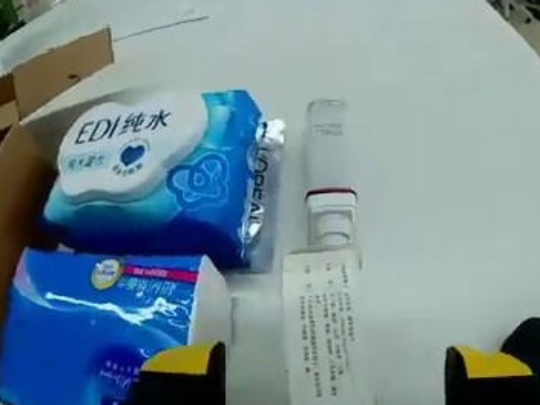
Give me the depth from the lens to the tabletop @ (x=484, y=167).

~0.197m.

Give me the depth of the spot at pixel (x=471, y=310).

~0.147m.

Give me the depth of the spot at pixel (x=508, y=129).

~0.215m.

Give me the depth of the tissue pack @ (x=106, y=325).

~0.117m.

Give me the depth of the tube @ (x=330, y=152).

~0.189m.

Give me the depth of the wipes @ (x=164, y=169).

~0.158m.

